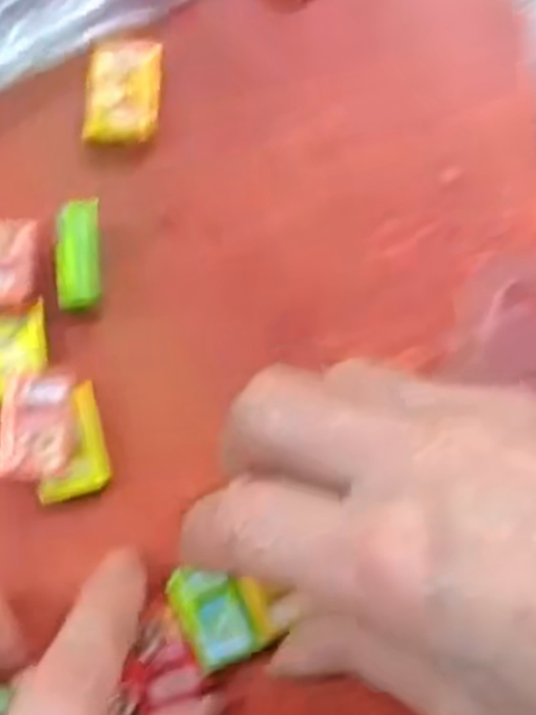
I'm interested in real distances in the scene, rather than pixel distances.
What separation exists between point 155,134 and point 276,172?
33mm

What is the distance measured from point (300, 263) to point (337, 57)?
55 mm

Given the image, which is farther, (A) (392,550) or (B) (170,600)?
(B) (170,600)

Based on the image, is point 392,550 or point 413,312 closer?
point 392,550

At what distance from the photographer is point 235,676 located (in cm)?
25.2

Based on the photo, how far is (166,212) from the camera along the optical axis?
0.909 feet

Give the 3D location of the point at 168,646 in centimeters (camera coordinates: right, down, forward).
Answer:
(-2.5, 7.2, 25.1)

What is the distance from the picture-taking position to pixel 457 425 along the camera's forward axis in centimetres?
21.0

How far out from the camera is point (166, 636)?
0.823 feet

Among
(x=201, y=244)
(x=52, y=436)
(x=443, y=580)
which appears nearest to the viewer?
(x=443, y=580)

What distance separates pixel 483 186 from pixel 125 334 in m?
0.100

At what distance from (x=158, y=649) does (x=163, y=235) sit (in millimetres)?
107

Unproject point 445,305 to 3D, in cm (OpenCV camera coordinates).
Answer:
(4.5, -1.3, 27.4)

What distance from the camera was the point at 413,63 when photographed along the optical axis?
283 mm

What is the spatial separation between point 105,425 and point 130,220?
5.5 cm

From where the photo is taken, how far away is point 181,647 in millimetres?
251

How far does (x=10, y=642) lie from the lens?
0.787ft

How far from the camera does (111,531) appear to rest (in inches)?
10.28

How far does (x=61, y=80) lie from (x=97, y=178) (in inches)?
1.05

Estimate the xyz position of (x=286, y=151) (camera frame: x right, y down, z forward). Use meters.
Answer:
(0.005, -0.053, 0.281)

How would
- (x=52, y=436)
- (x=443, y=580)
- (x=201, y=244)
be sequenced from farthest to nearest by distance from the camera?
(x=201, y=244) → (x=52, y=436) → (x=443, y=580)

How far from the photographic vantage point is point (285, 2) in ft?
0.935
